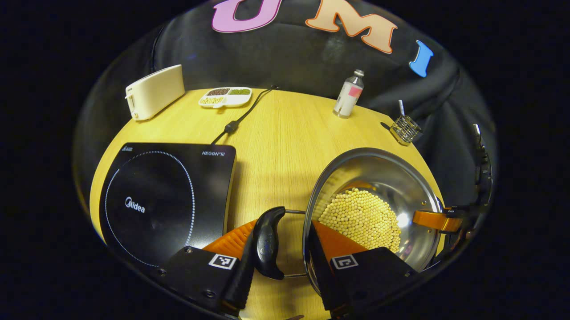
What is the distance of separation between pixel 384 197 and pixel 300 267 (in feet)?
0.62

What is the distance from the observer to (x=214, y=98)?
35.4 cm

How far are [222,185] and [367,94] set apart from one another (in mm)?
643

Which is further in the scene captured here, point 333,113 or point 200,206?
point 333,113

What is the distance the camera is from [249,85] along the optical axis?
0.47 m

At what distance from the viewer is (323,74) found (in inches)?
16.59

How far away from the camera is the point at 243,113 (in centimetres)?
33.8

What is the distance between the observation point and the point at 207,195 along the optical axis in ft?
0.47

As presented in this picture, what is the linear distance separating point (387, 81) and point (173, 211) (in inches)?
30.24

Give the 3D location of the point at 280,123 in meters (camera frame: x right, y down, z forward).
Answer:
(-0.013, -0.110, 0.329)

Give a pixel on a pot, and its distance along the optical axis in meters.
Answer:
(378, 178), 0.201 meters

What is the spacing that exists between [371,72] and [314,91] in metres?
0.26

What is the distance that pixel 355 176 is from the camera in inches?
7.76

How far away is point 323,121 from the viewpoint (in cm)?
36.6

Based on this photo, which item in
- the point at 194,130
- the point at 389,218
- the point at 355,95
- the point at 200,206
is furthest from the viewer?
the point at 355,95

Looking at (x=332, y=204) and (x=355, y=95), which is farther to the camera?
(x=355, y=95)

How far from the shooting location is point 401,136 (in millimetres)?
363

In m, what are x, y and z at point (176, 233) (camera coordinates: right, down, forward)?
(-0.122, 0.087, 0.105)
